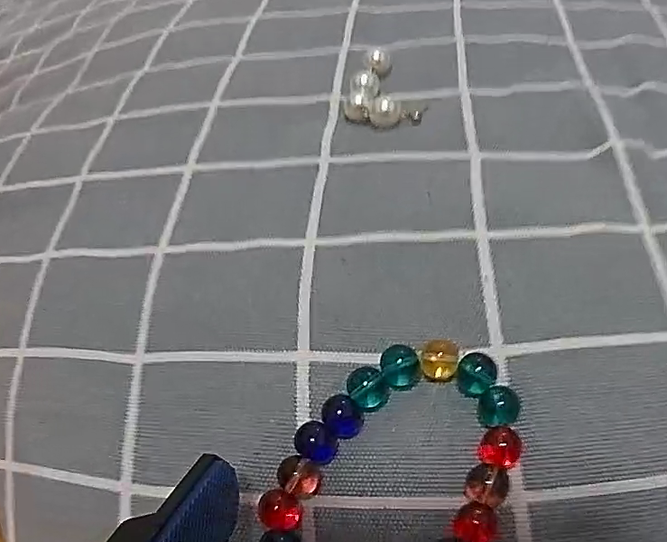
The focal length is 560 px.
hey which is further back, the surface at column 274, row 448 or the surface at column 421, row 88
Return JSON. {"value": "surface at column 421, row 88"}
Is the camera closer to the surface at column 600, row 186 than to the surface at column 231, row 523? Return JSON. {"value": false}
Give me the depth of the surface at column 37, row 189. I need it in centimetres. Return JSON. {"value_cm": 20.9}
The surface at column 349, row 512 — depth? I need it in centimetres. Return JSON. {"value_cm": 11.8}
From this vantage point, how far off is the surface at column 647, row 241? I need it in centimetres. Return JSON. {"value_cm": 14.2}
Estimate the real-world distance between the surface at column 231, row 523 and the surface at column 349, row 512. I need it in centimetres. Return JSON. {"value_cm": 2.7}
